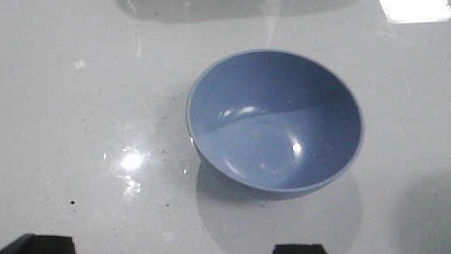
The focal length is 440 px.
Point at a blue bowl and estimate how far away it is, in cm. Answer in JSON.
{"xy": [275, 122], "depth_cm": 39.2}
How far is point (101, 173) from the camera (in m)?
0.374
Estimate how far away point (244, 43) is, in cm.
44.9
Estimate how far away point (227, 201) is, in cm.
36.2
